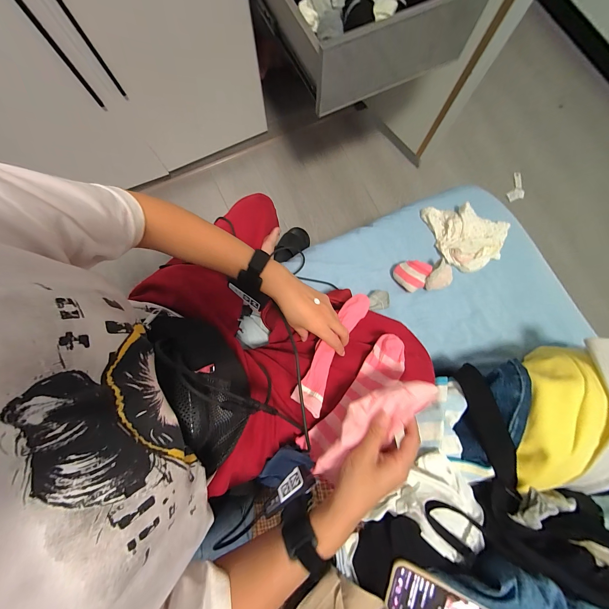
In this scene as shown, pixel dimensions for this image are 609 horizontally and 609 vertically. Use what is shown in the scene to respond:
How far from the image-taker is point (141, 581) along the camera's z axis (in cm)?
19.9

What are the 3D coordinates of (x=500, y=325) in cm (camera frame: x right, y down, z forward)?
(45.1, 4.8, 59.1)

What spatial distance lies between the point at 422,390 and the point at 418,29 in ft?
2.374

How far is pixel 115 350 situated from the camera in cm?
24.1

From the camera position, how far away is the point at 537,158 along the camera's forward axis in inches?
50.68

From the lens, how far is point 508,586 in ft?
1.006

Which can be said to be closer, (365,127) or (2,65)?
(2,65)

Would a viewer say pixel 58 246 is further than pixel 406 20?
No

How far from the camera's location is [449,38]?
0.585 metres

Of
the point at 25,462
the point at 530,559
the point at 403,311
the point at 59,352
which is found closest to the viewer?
the point at 25,462

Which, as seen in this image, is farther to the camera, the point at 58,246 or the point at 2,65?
the point at 2,65

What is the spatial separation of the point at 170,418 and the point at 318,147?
133.9 cm

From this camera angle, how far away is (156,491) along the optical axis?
21.2cm

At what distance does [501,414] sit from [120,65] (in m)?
1.163

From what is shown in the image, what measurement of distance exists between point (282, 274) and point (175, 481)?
26.9 centimetres

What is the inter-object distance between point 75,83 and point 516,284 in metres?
1.250

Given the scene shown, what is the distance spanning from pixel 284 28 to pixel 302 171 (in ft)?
1.941

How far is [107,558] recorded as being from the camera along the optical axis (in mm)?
175

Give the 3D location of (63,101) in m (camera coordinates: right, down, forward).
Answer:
(-0.680, -0.573, 0.725)

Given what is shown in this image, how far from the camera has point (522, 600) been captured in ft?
0.979

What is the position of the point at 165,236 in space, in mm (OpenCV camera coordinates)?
(-186, -91, 343)

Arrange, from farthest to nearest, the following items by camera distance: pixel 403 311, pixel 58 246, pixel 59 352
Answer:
pixel 403 311 > pixel 58 246 > pixel 59 352

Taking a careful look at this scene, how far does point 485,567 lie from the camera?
13.47 inches
